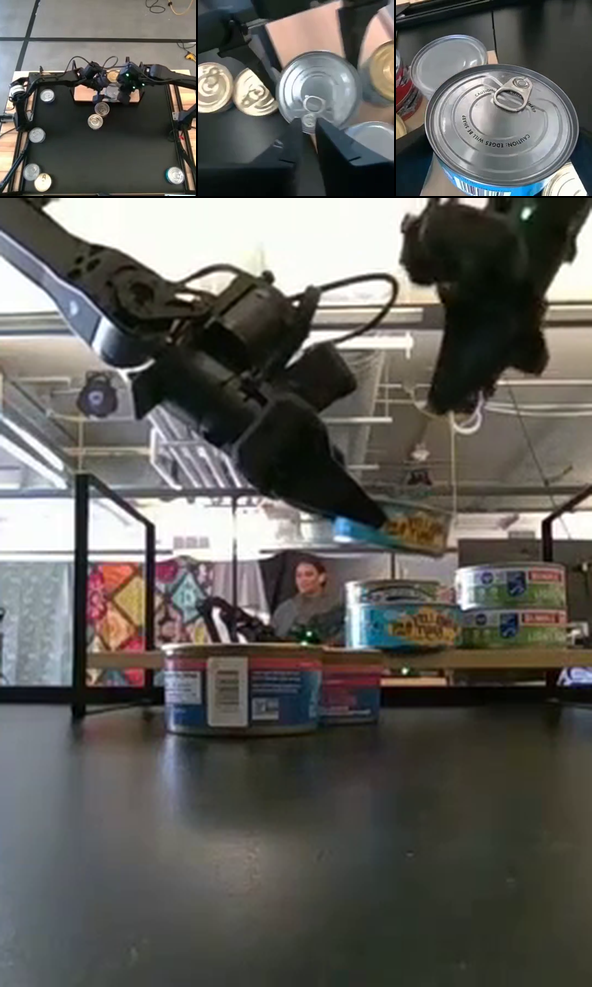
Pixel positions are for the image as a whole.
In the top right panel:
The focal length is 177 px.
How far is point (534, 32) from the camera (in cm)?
35.0
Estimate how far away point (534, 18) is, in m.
0.37
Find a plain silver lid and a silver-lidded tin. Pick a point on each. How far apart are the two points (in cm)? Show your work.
Plain silver lid: at (447, 57), depth: about 19.9 cm
Silver-lidded tin: at (502, 125), depth: about 9.1 cm
Difference in the image plane: about 8.0 cm
Depth difference = 19.9 - 9.1 = 10.8 cm
Distance = sqrt(difference in the image plane^2 + depth difference^2) = sqrt(8.0^2 + 10.8^2) = 13.4 cm
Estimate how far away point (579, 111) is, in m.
0.25
